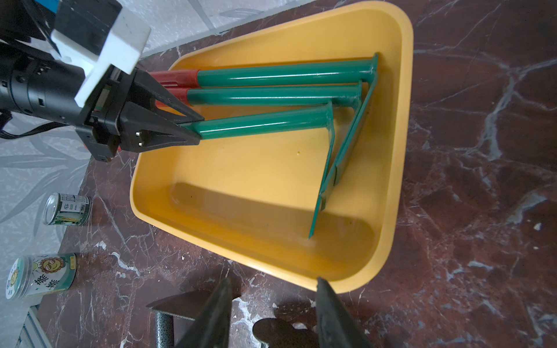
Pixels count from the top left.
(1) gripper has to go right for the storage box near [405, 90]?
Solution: yes
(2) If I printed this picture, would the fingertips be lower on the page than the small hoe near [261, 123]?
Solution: Yes.
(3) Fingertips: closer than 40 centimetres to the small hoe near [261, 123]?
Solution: yes
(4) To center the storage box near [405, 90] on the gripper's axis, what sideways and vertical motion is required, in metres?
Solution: Shift 0.100 metres to the right and 0.075 metres up.
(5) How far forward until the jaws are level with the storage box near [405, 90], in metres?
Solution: Still 0.098 metres.
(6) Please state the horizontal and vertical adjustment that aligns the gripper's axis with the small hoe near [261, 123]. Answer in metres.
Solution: The sideways and vertical offset from the gripper's axis to the small hoe near [261, 123] is 0.014 metres to the left and 0.036 metres up.
